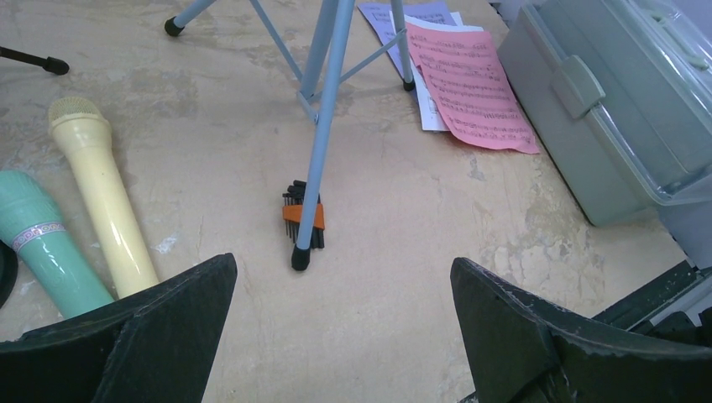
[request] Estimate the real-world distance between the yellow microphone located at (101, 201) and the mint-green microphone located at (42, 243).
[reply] ~2.1 in
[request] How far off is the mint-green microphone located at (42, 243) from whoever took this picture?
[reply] ~11.3 in
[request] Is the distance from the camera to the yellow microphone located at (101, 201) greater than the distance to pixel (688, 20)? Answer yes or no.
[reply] No
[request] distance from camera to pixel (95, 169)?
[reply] ~13.0 in
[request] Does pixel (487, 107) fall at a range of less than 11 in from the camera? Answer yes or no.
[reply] No
